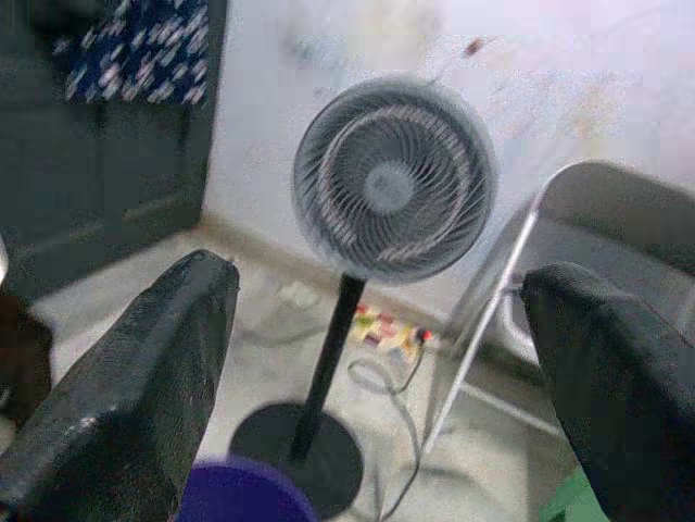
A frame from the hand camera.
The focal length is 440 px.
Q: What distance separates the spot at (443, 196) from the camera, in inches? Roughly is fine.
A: 22 in
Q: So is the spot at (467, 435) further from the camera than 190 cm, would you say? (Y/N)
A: N
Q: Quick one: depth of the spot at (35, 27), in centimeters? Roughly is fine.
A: 85 cm
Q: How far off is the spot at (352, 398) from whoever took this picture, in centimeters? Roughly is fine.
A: 111 cm
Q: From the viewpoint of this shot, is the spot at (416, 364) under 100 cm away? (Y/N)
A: N
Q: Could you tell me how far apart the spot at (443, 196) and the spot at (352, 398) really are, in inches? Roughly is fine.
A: 28 in
